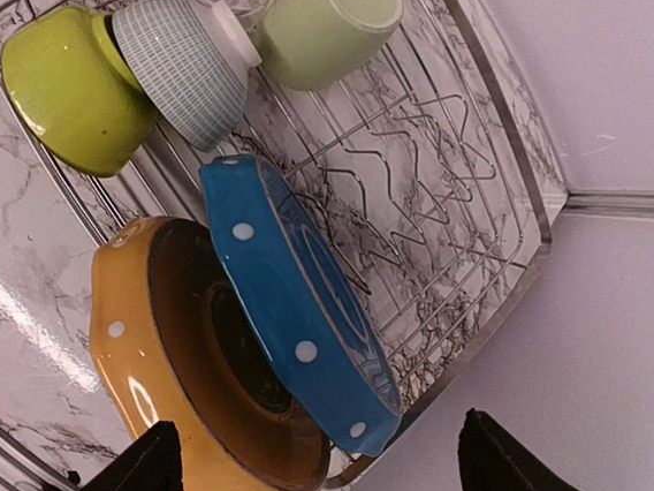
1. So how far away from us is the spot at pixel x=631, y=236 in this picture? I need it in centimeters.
46.5cm
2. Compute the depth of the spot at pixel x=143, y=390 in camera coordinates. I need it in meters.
0.126m
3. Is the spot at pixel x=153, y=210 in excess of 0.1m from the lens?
yep
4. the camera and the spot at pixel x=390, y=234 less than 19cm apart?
nope
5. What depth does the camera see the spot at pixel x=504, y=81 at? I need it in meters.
0.462m
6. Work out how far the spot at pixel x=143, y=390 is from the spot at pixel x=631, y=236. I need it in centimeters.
61.9cm
